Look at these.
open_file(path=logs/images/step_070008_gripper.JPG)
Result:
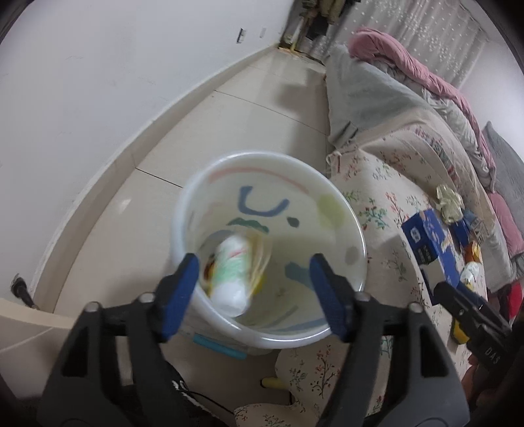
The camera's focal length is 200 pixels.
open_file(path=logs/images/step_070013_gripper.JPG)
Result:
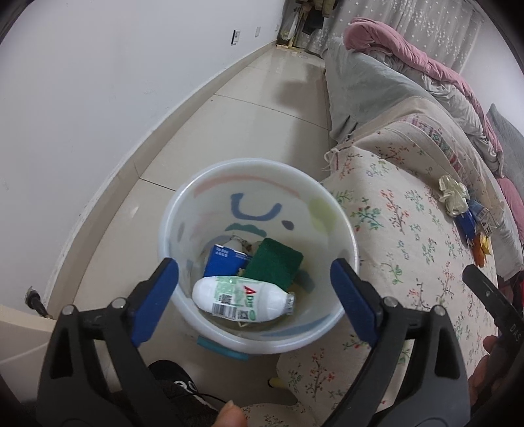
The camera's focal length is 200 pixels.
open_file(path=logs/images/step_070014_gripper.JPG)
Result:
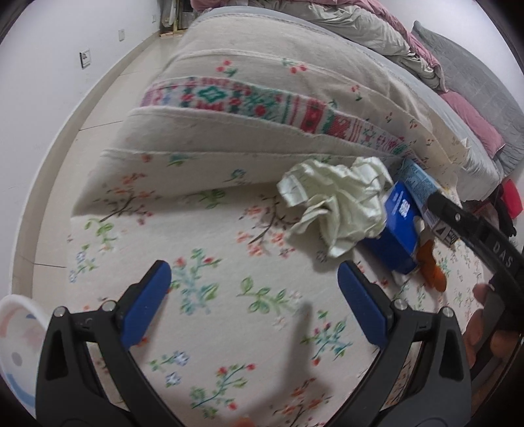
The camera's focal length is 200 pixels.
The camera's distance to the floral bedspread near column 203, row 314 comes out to 11.5 cm.
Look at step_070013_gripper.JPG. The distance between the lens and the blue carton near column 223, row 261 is 25.7 cm.
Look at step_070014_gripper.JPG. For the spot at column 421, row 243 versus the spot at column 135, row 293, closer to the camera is the spot at column 135, row 293.
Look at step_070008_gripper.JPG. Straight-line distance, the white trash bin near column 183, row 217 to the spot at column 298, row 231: 17.9 cm.
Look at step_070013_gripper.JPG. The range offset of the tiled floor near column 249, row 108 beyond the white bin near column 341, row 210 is 63.1 cm.
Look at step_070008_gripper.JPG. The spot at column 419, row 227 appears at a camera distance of 13.4 cm.
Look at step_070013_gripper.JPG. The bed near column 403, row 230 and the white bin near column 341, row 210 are 8.7 cm apart.
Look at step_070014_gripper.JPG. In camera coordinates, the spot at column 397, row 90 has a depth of 13.4 cm.
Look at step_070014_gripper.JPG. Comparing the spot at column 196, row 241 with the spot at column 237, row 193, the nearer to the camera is the spot at column 196, row 241.
